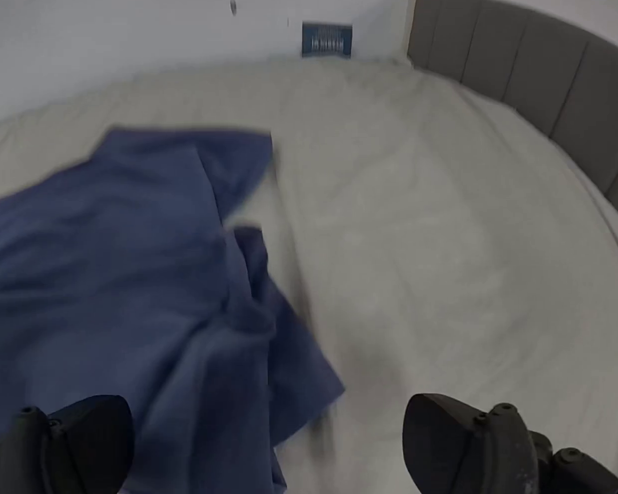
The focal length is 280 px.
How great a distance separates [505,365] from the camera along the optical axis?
0.540ft

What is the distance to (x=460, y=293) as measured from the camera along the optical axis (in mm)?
203

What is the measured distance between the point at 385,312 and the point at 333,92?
417mm

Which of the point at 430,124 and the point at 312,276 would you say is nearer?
the point at 312,276

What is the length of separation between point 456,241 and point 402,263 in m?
0.067

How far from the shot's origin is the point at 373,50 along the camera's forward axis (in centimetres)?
86.8

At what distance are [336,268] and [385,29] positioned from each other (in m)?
1.036

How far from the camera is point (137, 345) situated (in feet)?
0.579

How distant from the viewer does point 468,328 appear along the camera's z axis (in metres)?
0.183

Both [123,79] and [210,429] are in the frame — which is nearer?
[210,429]

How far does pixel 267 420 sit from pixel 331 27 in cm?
107.0

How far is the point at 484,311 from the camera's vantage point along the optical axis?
0.636 feet

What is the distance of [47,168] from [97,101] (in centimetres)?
31.9

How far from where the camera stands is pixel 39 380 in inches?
5.52

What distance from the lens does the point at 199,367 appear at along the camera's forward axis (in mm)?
169

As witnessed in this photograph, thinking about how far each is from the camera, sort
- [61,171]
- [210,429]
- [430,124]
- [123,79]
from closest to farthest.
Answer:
[210,429] < [61,171] < [430,124] < [123,79]

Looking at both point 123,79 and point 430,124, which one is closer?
point 430,124

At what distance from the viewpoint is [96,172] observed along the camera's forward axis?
0.242 metres

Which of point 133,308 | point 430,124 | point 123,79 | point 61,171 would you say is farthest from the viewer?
point 123,79

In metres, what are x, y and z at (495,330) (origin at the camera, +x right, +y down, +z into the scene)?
(0.145, 0.060, 0.183)

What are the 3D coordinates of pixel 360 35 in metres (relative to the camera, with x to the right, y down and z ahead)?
(0.206, -0.744, 0.820)

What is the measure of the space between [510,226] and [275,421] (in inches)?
11.46

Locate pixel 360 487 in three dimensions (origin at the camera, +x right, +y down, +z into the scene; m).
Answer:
(0.033, 0.127, 0.115)
